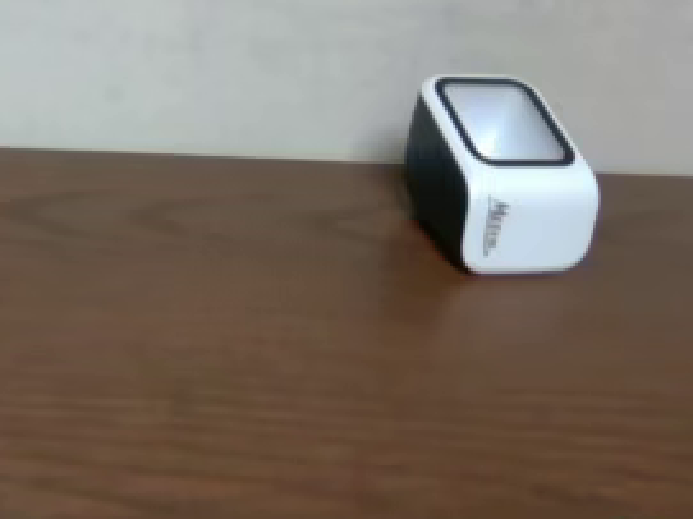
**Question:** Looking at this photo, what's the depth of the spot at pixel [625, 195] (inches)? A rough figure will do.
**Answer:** 27in

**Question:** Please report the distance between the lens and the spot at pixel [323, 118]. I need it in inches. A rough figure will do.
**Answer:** 24in

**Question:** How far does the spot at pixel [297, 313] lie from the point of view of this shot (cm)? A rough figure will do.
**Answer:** 45cm

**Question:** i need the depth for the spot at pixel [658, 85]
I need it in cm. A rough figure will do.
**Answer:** 69cm

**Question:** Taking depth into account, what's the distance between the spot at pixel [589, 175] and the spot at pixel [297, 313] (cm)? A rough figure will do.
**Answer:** 20cm

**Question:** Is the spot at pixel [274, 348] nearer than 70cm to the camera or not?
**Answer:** yes

